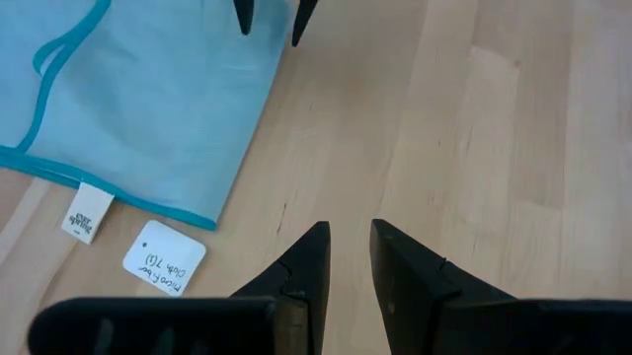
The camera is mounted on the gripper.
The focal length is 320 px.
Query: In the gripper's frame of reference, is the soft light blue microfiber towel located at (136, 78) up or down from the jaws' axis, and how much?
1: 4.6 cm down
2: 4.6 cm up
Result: 2
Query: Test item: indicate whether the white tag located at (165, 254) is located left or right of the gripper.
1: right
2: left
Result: 2
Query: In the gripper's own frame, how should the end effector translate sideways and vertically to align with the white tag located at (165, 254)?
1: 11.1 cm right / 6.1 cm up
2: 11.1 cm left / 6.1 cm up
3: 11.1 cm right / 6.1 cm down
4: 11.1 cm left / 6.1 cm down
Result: 4
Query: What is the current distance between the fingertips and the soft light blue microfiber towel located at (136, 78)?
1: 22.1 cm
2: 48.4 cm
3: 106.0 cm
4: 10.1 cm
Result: 1
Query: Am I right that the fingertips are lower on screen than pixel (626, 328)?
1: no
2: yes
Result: 1
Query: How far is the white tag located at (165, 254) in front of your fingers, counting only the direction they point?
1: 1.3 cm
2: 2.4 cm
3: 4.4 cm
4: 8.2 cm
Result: 4
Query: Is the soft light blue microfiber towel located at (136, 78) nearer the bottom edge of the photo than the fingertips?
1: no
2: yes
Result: 1
